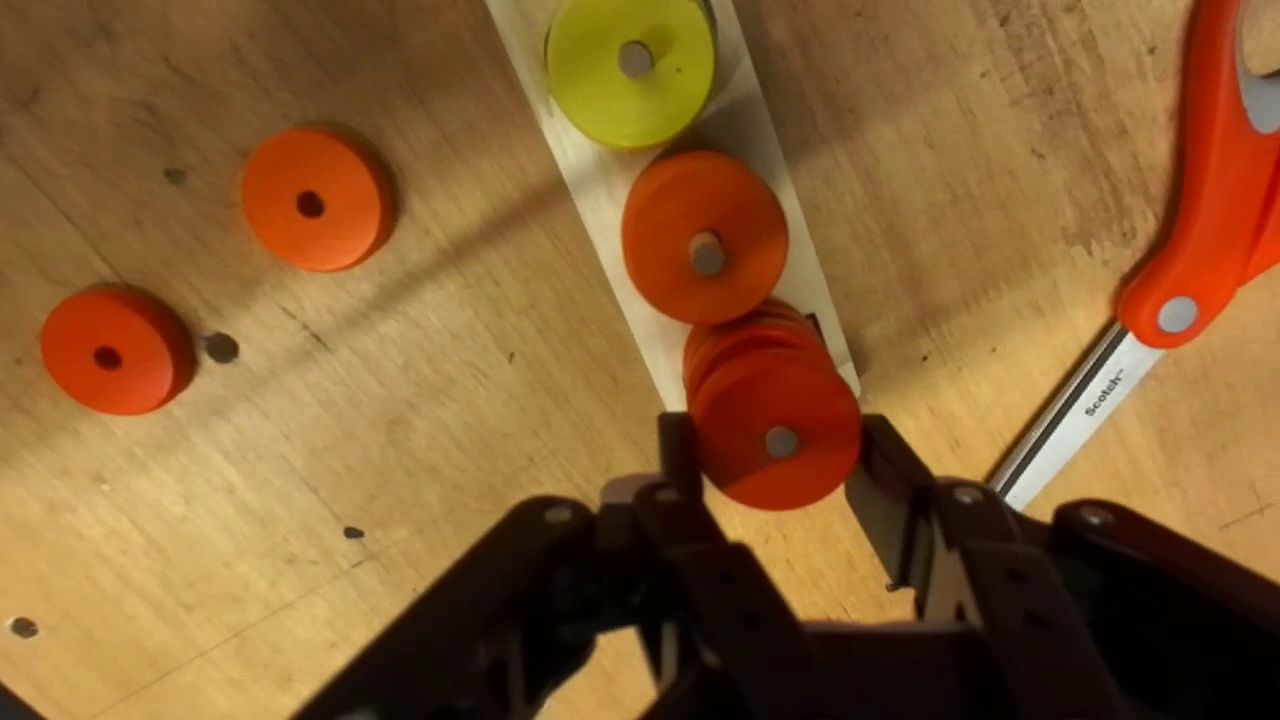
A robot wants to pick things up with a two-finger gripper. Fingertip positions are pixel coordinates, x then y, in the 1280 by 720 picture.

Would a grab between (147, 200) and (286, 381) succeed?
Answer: No

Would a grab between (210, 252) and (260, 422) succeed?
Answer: No

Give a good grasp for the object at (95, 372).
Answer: [[49, 258], [195, 429]]

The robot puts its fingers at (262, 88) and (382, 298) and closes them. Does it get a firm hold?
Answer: Yes

